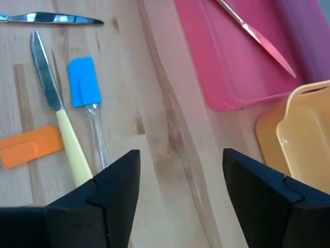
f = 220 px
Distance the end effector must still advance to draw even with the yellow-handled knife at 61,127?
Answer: About 13.1 cm along the axis.
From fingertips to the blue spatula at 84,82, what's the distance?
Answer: The fingertips are 19.6 cm from the blue spatula at 84,82.
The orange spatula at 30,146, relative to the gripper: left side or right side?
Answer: Going by the photo, left.
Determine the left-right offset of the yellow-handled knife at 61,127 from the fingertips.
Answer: Looks like 12.4 cm left.
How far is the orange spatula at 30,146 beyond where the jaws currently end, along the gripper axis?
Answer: 11.2 cm along the approach axis.
